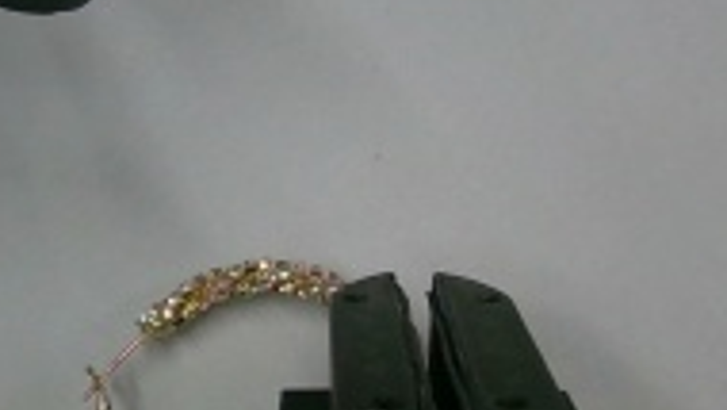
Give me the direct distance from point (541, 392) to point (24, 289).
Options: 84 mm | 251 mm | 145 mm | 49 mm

84 mm

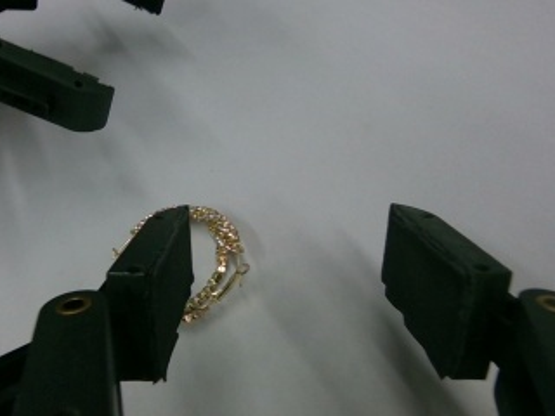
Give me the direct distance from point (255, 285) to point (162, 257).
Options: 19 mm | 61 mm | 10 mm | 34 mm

61 mm

